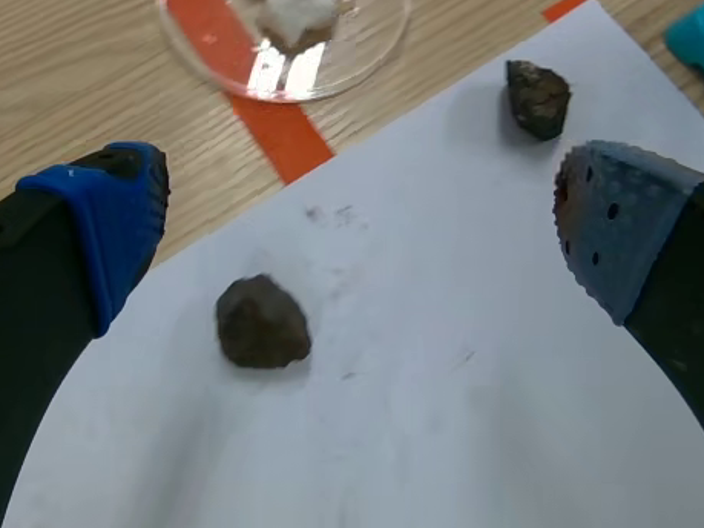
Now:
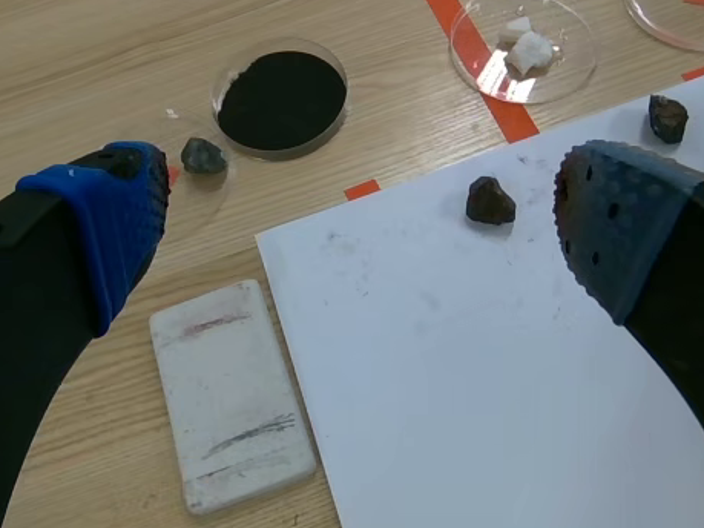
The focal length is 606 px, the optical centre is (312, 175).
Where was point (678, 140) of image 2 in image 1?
[558, 133]
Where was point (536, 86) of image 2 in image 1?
[317, 66]
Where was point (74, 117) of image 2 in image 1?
out of view
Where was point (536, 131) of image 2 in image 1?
[327, 152]
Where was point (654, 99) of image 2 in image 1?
[513, 69]
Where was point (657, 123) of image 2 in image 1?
[524, 112]
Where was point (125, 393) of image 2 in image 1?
out of view
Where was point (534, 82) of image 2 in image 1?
[313, 57]
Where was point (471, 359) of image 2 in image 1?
out of view
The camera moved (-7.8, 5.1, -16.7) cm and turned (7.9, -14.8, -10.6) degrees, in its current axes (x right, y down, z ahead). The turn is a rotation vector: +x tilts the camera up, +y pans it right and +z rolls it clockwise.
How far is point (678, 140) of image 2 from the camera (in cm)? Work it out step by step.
Match in image 1: (558, 133)
Lens distortion: small
Without the rotation = (558, 133) rotated by (-7.9, 14.8, 10.6) degrees = (764, 287)
Shift in y = 287 - 140 = 147 px
Pixels from centre = 287 - 175 = 112 px
Depth = (focal length * move down - pixels from centre * move ahead) / shift = (606 * 5.1 - 112 * (-16.7)) / 147 = (3090.6 - (-1870.4)) / 147 = 4961 / 147 = 33.7 cm
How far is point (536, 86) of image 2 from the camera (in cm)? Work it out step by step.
Match in image 1: (317, 66)
Lens distortion: small
Without the rotation = (317, 66) rotated by (-7.9, 14.8, 10.6) degrees = (489, 166)
Shift in y = 166 - 86 = 80 px
Pixels from centre = 166 - 175 = -9 px
Depth = (focal length * move down - pixels from centre * move ahead) / shift = (606 * 5.1 - (-9) * (-16.7)) / 80 = (3090.6 - 150.3) / 80 = 2940.3 / 80 = 36.8 cm
